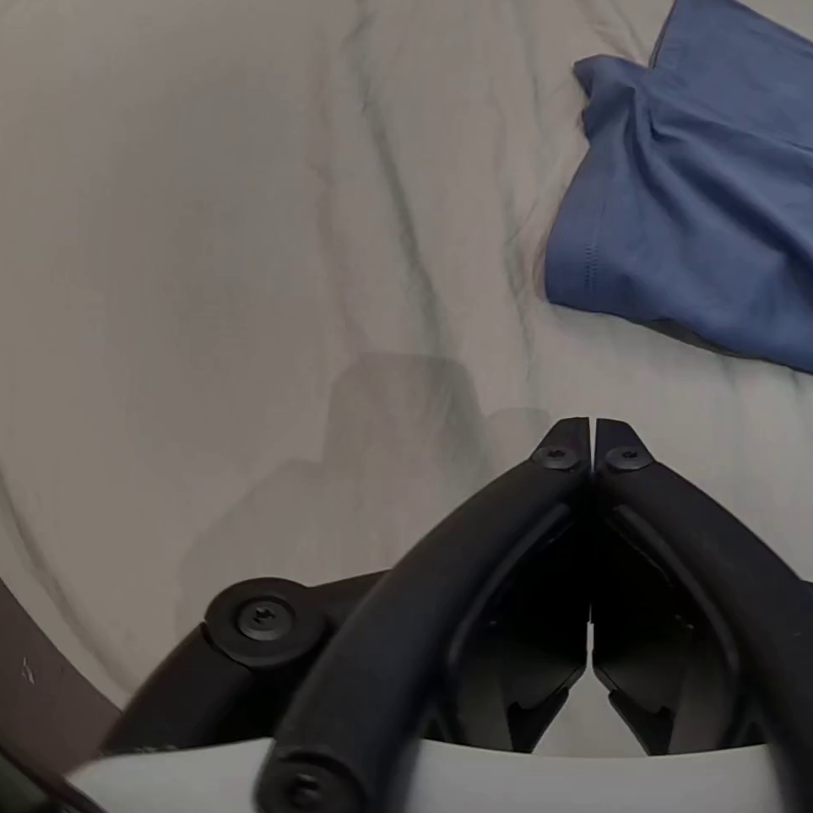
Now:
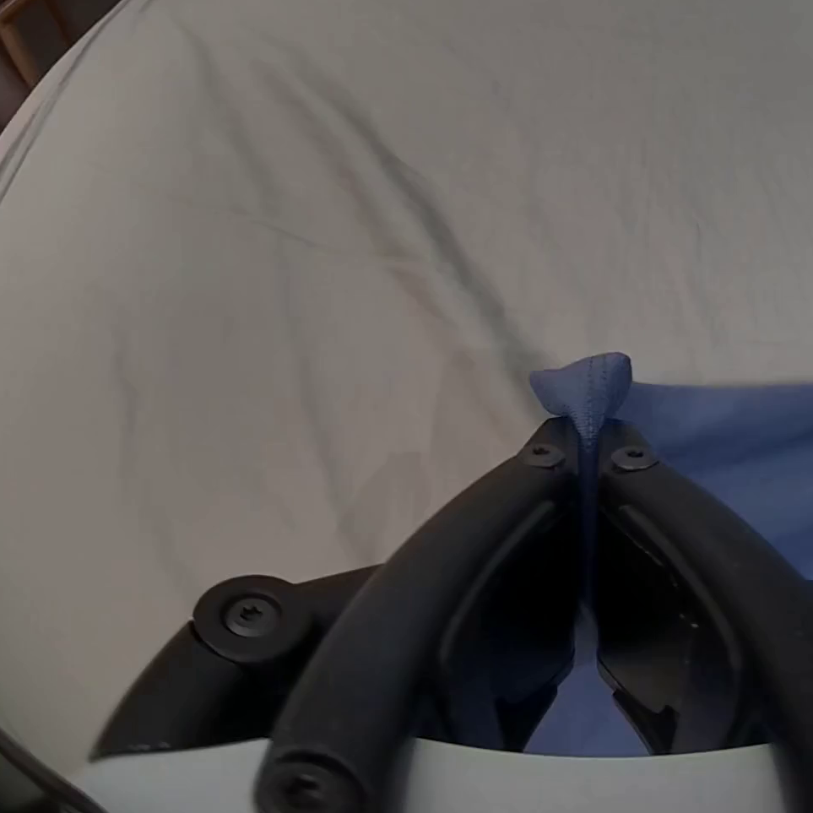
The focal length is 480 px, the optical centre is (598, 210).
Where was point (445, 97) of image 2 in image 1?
out of view
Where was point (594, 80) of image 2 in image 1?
[732, 18]
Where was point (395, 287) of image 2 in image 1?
[605, 46]
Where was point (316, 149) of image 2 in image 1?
out of view
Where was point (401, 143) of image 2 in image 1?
out of view
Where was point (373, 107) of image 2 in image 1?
out of view
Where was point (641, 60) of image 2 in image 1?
[761, 22]
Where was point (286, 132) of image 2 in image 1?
out of view
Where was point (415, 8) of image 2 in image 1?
out of view
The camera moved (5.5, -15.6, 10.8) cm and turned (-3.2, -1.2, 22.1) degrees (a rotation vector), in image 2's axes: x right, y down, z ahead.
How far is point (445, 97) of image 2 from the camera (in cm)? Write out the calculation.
Same point in image 1: out of view, so can't triangulate
Depth by eye ~ 28.0 cm
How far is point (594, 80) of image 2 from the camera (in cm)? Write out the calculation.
Same point in image 1: (732, 18)
Lens distortion: too large to triangulate
Depth by eye ~ 29.4 cm
